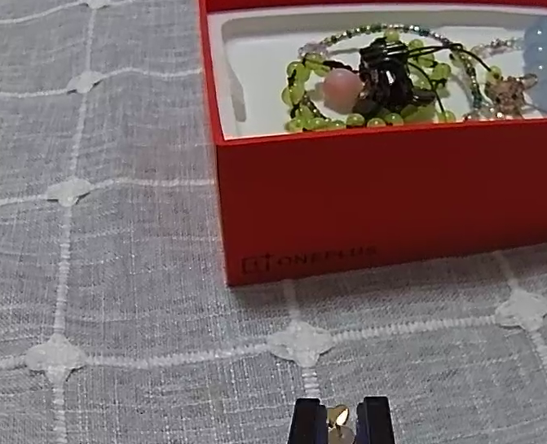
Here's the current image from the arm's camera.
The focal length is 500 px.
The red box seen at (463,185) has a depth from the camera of 163mm.
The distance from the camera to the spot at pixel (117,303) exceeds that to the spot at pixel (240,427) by 26mm.
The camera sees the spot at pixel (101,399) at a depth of 157mm.
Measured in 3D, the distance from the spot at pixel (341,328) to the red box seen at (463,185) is 54mm.
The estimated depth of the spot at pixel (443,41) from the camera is 195mm.
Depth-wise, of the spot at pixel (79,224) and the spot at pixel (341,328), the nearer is the spot at pixel (341,328).
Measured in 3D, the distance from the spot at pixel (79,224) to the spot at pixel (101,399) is 67mm.
